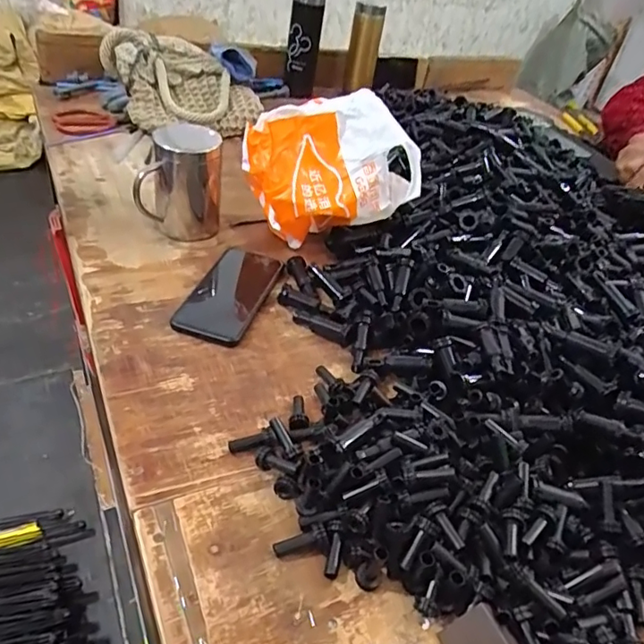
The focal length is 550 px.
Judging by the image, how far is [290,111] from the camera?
0.617 m

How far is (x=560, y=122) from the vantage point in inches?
47.90

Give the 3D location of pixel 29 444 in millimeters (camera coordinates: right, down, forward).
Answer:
(-665, 279, 1242)

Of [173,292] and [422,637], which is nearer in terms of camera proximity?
[422,637]

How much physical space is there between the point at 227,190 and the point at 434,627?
23.51 inches

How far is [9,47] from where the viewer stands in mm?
1877

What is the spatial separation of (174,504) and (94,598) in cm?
79.0

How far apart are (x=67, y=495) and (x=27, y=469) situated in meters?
0.127

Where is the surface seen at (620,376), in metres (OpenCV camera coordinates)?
(0.274, 0.050, 0.502)

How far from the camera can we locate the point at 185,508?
413 millimetres

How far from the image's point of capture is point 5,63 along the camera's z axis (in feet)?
6.117

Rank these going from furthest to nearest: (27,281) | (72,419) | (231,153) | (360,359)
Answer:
(27,281)
(72,419)
(231,153)
(360,359)

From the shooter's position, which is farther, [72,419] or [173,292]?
[72,419]

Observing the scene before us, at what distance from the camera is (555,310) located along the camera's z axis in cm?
58.1

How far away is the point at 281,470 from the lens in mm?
438

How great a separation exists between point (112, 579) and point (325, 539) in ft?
2.819

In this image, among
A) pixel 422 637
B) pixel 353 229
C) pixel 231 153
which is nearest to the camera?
pixel 422 637

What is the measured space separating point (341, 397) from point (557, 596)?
225 millimetres

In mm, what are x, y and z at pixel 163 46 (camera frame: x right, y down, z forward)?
(-269, -467, 925)

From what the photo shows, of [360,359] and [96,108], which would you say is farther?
[96,108]

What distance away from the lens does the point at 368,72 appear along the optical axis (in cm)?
111.5

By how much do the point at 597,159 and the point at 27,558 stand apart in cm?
131.0

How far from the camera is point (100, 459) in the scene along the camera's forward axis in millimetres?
1239
